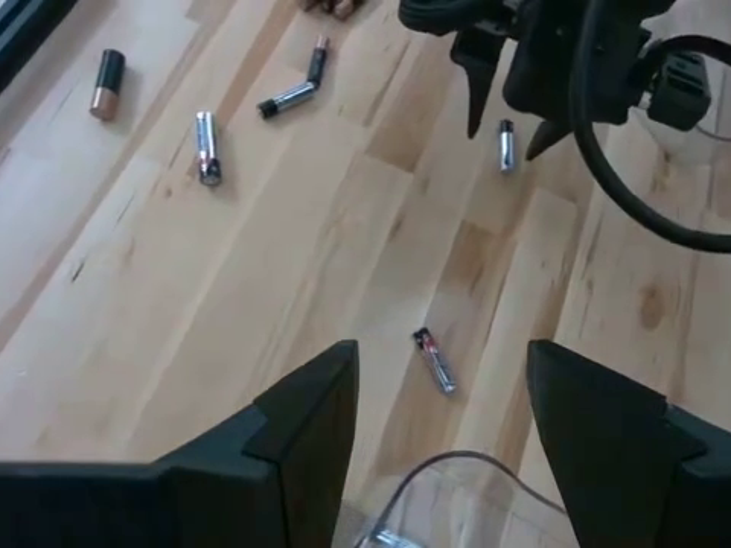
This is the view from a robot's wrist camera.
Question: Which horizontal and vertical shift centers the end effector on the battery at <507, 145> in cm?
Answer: The move is 6.6 centimetres to the right and 2.3 centimetres up.

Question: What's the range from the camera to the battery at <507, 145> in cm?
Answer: That's 37.2 centimetres.

